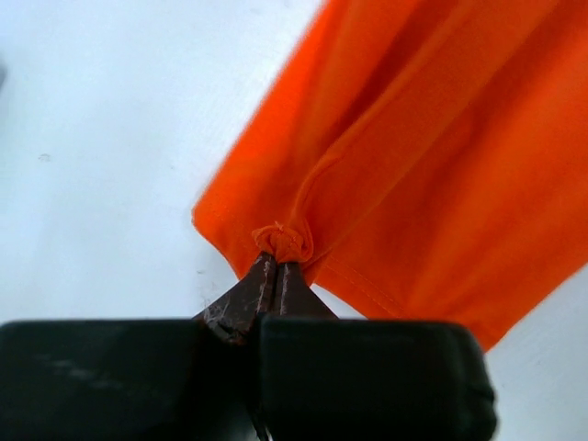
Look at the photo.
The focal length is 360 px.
In this image, the depth of the spot at pixel (20, 305) is roughly 0.257m.
The difference in camera distance, the spot at pixel (88, 113) minus the spot at pixel (514, 136), is 0.044m.
Looking through the camera, the spot at pixel (108, 299) is about 0.240m away.
Between the spot at pixel (528, 116) and the spot at pixel (234, 417), the greater distance from the camera belongs to the spot at pixel (528, 116).
The actual distance between the spot at pixel (567, 404) and the spot at pixel (108, 299) is close to 0.289m.
The distance between the lens and the spot at pixel (567, 404) is 0.206m.
The spot at pixel (20, 305) and the spot at pixel (514, 136) are 0.324m apart.
The estimated distance from the spot at pixel (234, 417) to the spot at pixel (88, 113) is 0.194m.
